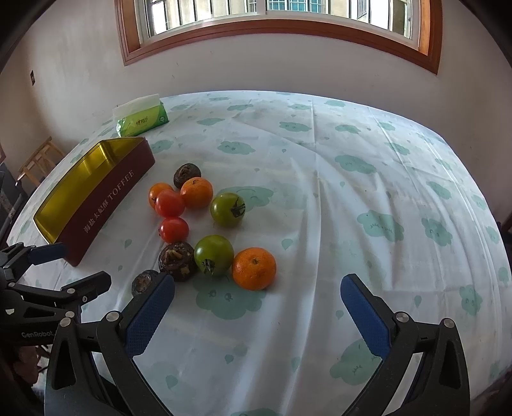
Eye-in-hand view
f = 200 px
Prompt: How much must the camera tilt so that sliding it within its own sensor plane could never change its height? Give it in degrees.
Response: 41

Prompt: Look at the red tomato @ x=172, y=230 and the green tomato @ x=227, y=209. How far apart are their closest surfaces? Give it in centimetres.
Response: 2.7

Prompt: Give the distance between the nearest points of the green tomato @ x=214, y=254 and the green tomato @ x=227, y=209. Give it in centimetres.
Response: 2.9

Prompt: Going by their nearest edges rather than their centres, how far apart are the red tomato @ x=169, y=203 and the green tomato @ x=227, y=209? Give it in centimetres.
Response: 3.2

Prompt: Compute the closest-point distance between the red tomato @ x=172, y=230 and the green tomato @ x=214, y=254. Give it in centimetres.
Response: 3.3

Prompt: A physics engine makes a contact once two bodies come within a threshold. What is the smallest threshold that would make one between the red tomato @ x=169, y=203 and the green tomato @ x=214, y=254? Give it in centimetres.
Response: 5.6

